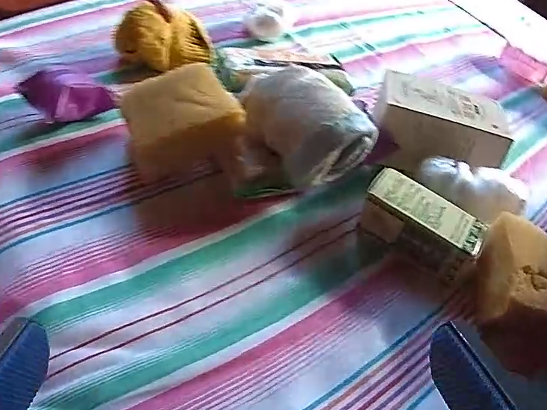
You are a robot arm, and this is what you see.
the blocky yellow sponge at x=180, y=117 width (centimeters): 6.2
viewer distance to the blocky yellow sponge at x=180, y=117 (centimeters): 24.4
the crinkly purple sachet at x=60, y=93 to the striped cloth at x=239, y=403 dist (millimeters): 209
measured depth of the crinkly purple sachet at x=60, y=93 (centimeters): 27.1
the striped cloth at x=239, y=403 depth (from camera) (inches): 7.3
